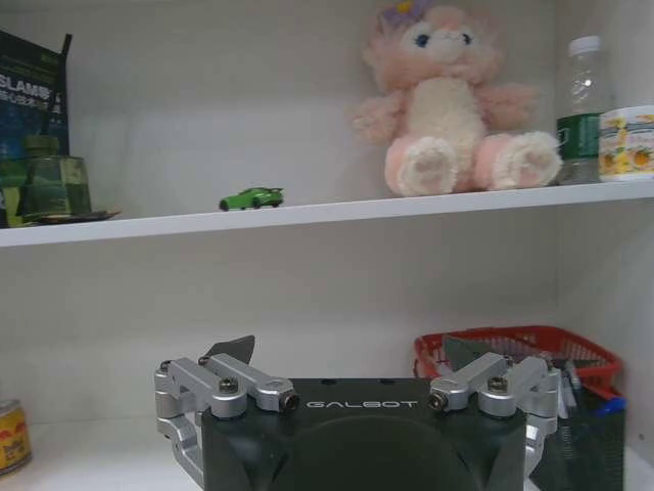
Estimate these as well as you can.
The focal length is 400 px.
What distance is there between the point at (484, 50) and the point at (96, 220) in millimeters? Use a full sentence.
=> Measured in 3D, the distance from the point at (484, 50) to the point at (96, 220) is 560mm.
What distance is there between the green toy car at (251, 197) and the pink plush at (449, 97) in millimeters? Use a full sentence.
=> Measured in 3D, the distance from the green toy car at (251, 197) to the pink plush at (449, 97) is 276mm.
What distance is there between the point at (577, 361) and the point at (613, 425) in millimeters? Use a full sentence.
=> Measured in 3D, the distance from the point at (577, 361) to the point at (613, 425) is 163mm.
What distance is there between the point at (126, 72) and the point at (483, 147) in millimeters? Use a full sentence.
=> Measured in 3D, the distance from the point at (126, 72) to the point at (483, 147) is 544mm.
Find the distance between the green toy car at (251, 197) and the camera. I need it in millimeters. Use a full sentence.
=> The estimated depth of the green toy car at (251, 197) from the camera is 459mm.
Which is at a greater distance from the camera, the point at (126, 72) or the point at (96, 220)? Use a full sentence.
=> Between the point at (96, 220) and the point at (126, 72), the one that lies farther from the camera is the point at (126, 72).
